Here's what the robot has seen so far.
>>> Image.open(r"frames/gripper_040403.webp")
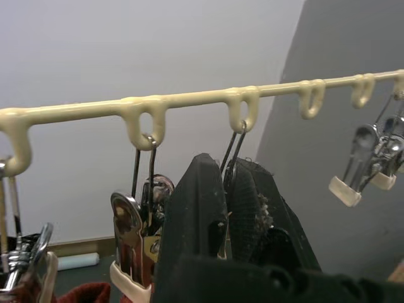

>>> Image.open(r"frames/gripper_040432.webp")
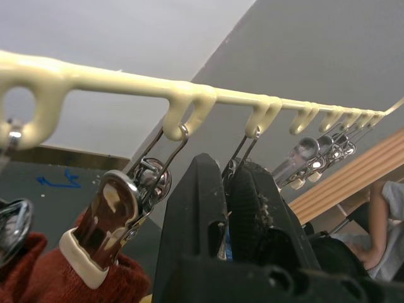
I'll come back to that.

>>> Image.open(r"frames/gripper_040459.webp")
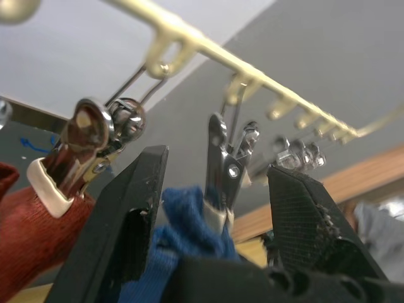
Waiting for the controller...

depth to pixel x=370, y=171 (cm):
43
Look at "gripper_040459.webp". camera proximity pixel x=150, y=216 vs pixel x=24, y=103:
pixel x=150, y=216
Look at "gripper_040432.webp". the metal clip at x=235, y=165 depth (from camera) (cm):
9
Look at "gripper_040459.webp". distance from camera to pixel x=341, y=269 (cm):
6
